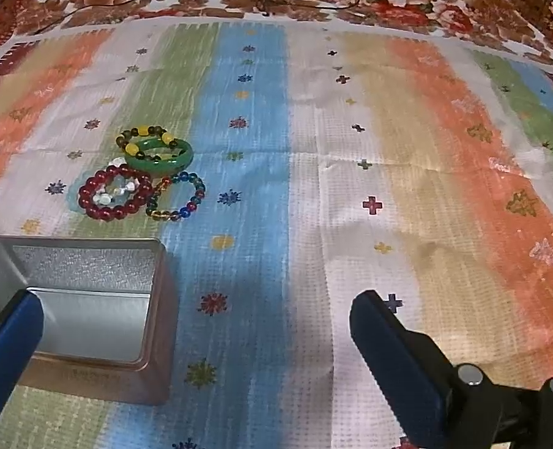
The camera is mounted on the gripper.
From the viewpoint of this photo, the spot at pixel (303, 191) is 36.9 cm away.
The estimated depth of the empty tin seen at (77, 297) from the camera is 27.0 cm.
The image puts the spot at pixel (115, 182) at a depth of 36.6 cm.
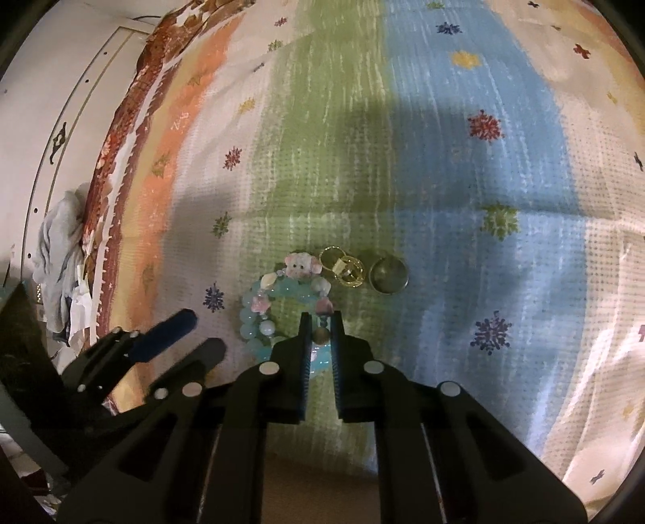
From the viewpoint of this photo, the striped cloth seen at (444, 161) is 11.8 cm away.
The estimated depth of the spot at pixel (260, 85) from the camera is 19.0 cm.
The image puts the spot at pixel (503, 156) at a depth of 10.2 cm.
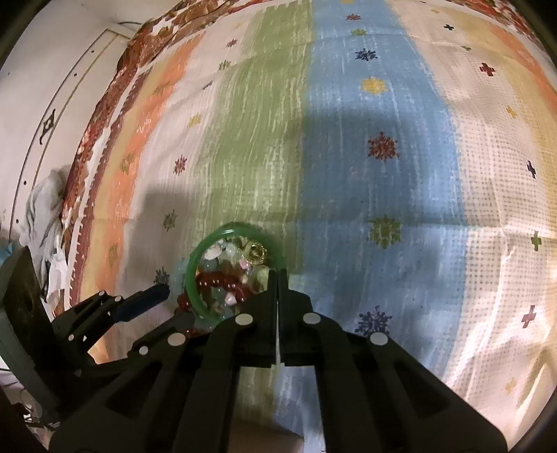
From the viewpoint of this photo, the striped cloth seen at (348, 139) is 14.0 cm away.
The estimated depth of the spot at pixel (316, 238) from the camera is 13.8 cm.
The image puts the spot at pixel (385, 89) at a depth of 13.4 cm.
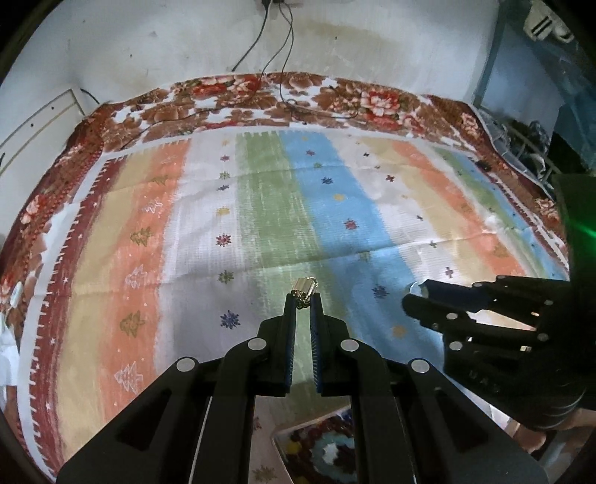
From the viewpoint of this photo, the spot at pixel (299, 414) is 18.3 cm away.
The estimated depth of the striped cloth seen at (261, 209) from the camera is 35.3 cm.
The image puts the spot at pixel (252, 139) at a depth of 50.2 cm.
